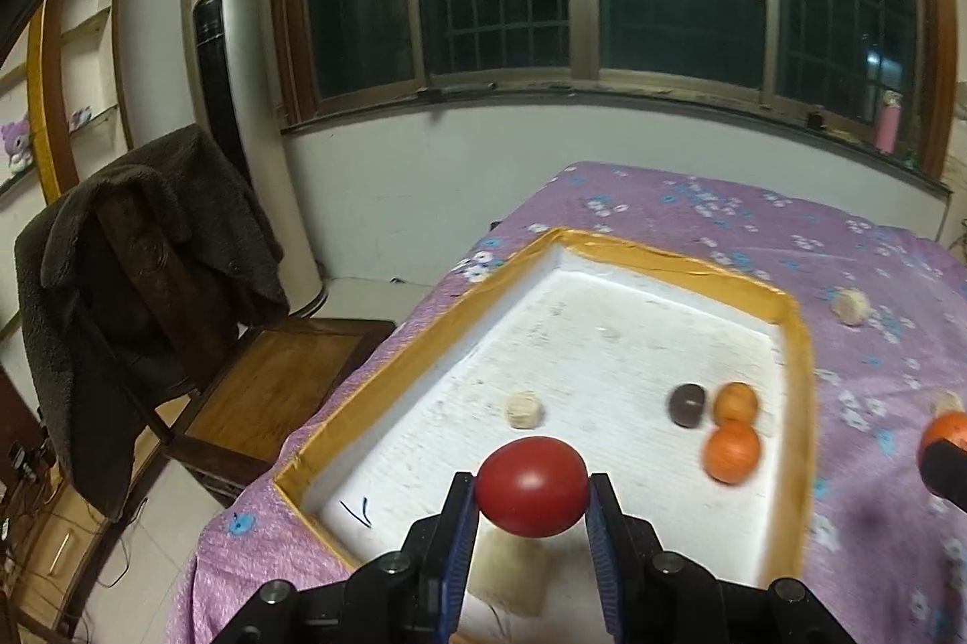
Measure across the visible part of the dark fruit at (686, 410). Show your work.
True size ≈ 2.7 cm
Opposite edges: (686, 383), (686, 428)
Apparent size = 428 − 383 = 45 px
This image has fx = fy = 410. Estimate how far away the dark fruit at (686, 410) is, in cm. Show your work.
Distance from the camera = focal length × true size / apparent size = 410 × 2.7 / 45 = 24.6 cm
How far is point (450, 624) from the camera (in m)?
0.070
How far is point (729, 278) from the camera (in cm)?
30.3
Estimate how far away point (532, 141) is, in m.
1.222
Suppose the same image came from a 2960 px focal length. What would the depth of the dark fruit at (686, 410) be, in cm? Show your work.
Distance from the camera = focal length × true size / apparent size = 2960 × 2.7 / 45 = 177.6 cm
